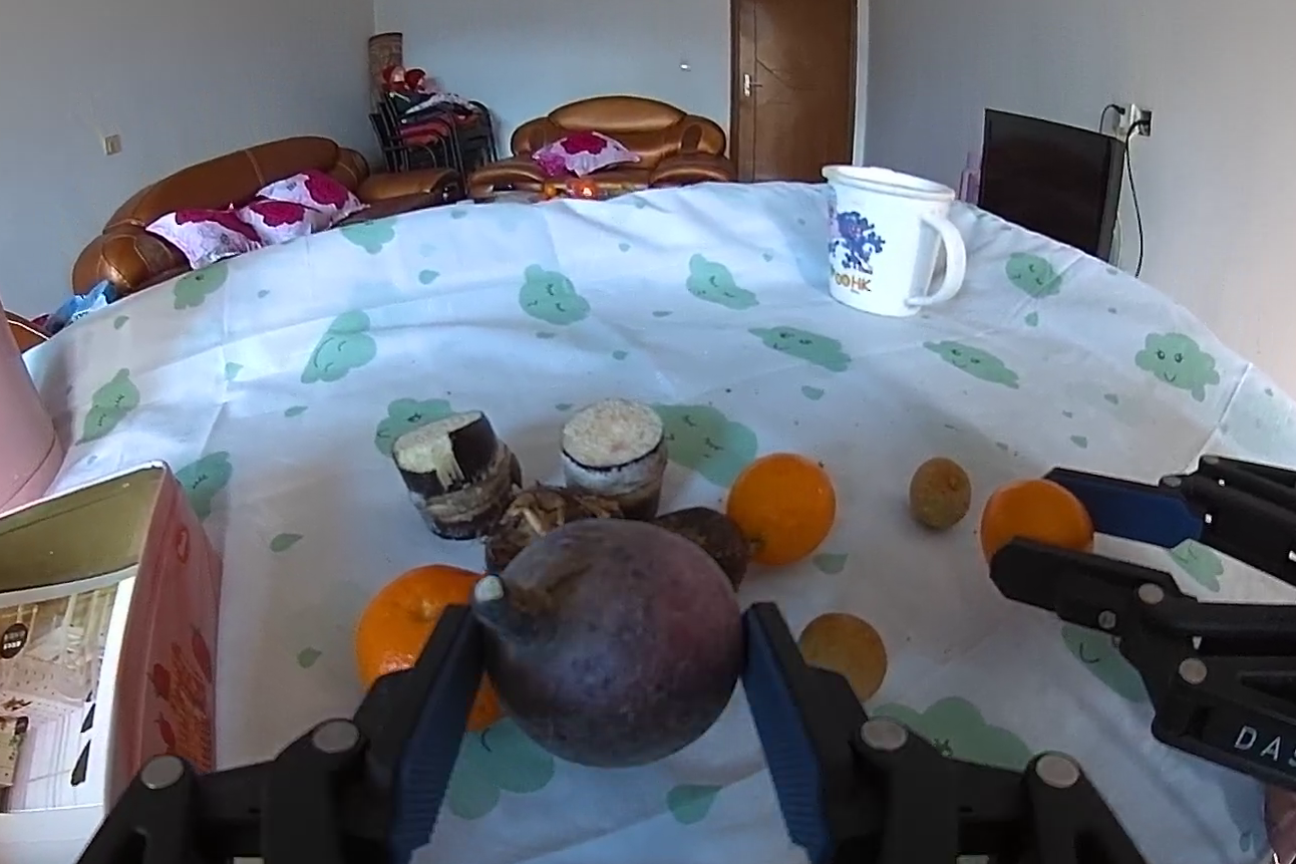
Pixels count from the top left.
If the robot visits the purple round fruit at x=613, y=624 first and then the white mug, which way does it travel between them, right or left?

Right.

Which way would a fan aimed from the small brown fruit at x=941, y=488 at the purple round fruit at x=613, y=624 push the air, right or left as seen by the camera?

Left.

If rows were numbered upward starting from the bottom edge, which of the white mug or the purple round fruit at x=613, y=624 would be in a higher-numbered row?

The white mug.

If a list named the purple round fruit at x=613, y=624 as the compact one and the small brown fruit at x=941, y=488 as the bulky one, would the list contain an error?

Yes.

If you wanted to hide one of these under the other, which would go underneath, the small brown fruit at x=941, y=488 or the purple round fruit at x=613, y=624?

The small brown fruit.

